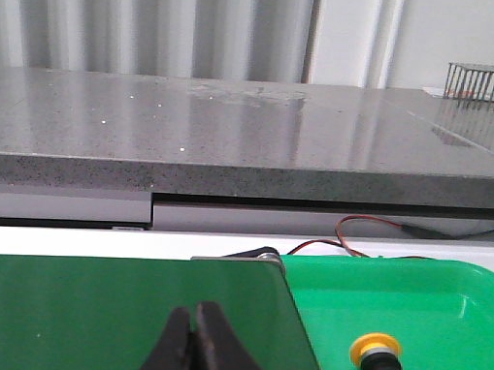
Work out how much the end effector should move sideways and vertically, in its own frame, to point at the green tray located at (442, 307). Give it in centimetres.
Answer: 24.3 cm to the right and 18.5 cm down
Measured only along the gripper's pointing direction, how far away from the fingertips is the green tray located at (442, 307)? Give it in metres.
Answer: 0.316 m
